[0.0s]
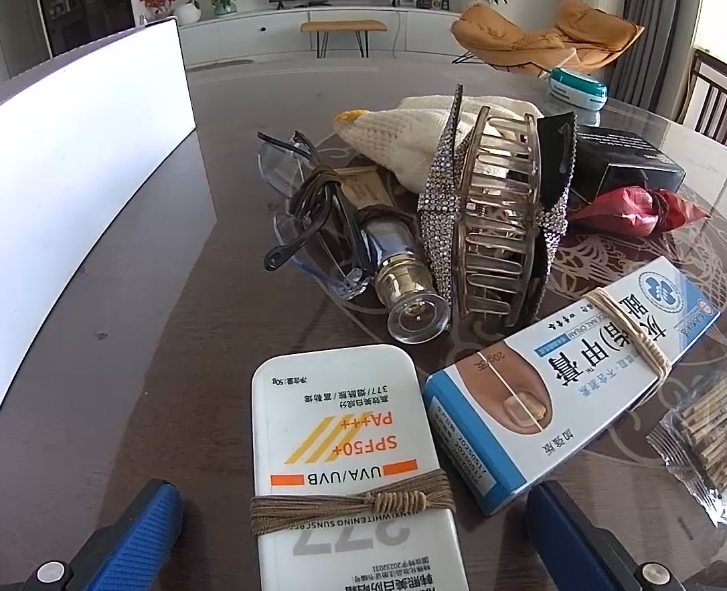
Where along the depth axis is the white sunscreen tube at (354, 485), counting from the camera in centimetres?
About 9.4cm.
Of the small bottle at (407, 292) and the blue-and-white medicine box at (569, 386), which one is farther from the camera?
The small bottle.
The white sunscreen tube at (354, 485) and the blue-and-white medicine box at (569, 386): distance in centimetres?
About 6.9cm.
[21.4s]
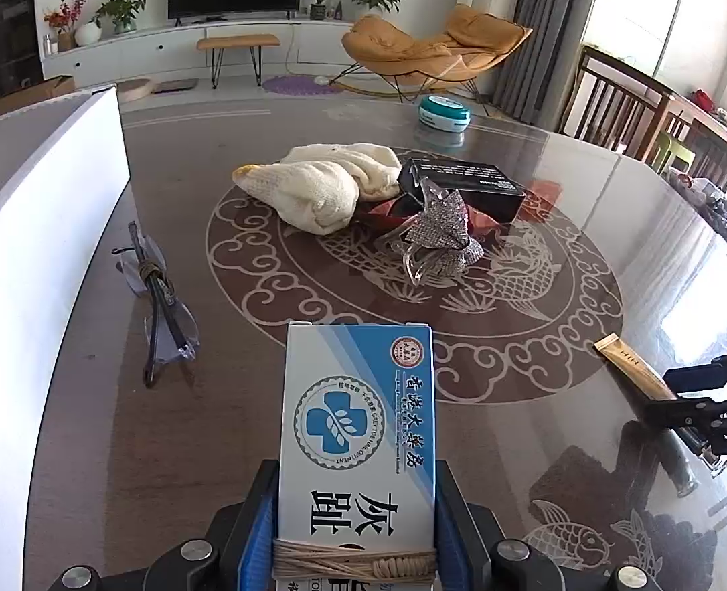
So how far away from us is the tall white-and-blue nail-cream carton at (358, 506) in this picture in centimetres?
About 9.6cm.
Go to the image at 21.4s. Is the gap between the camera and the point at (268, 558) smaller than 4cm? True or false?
False.
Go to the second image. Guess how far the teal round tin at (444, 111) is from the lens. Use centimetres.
About 52.8cm.
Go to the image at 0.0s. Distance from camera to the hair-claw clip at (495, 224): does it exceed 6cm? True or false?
True.
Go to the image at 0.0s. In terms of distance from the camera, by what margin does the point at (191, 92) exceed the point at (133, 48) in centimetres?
About 20.9cm.
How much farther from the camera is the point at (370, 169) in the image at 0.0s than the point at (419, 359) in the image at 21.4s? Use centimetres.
11.9cm.
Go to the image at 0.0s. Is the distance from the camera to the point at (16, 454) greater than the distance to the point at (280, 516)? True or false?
True.
